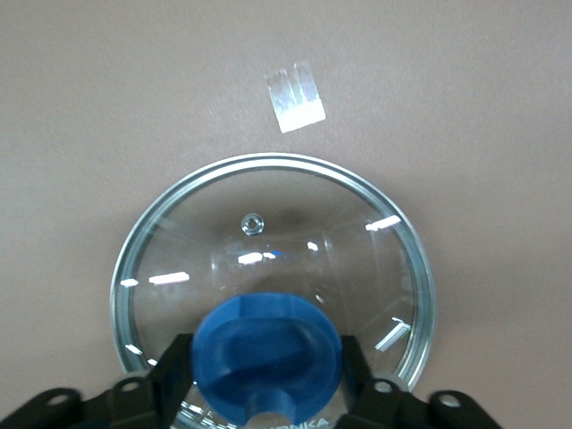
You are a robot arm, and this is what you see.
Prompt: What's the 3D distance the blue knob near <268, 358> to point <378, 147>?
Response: 0.114m

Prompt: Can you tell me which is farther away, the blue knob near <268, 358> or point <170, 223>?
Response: Point <170, 223>

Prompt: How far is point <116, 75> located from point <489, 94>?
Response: 0.188m

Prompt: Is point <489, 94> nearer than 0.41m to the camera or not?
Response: Yep

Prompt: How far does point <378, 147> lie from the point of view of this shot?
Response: 0.178m

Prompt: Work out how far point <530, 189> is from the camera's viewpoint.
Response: 0.182m

